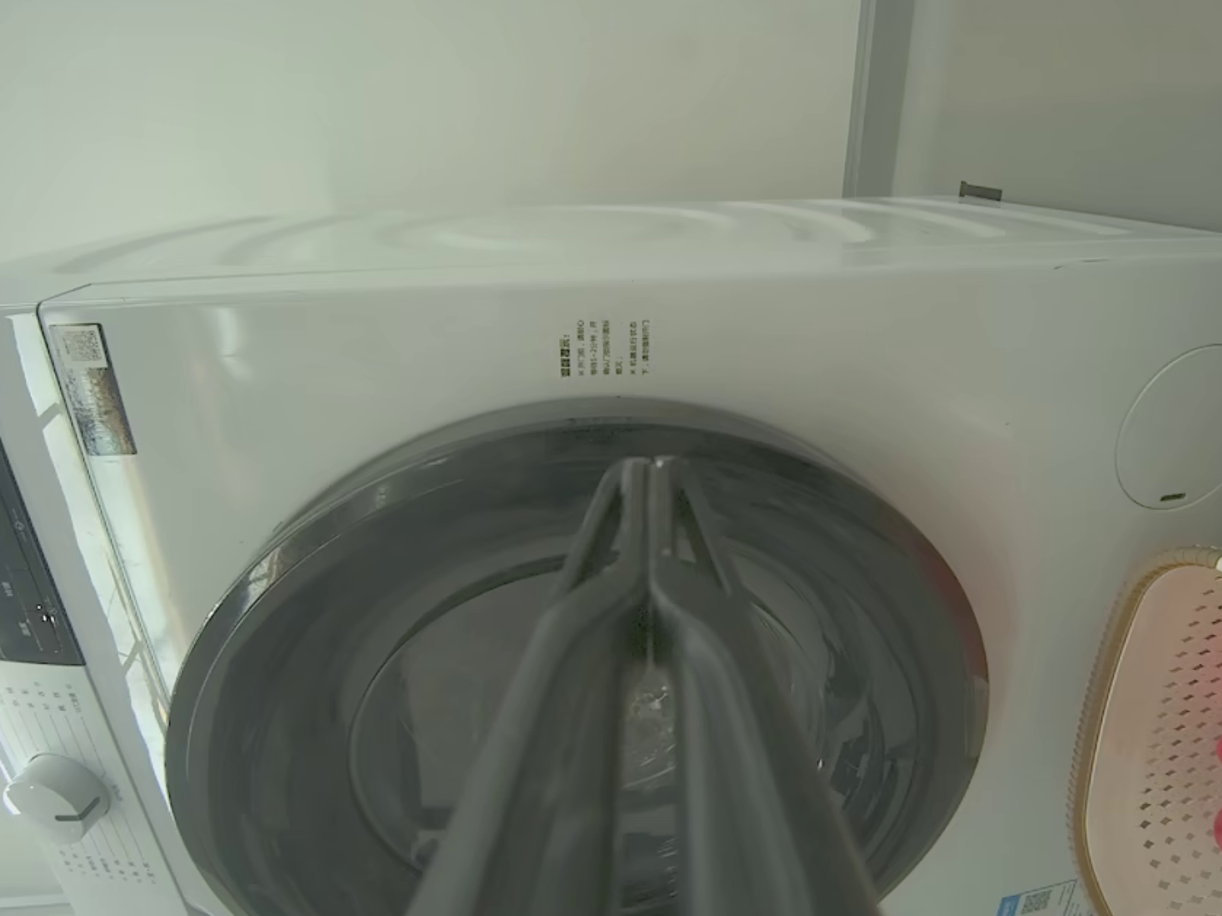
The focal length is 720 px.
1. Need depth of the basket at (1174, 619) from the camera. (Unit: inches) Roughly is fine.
17 inches.
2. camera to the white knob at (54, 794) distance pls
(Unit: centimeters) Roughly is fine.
46 centimeters.
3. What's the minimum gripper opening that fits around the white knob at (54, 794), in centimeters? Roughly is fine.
6 centimeters.
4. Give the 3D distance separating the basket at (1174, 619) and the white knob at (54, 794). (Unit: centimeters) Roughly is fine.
72 centimeters.
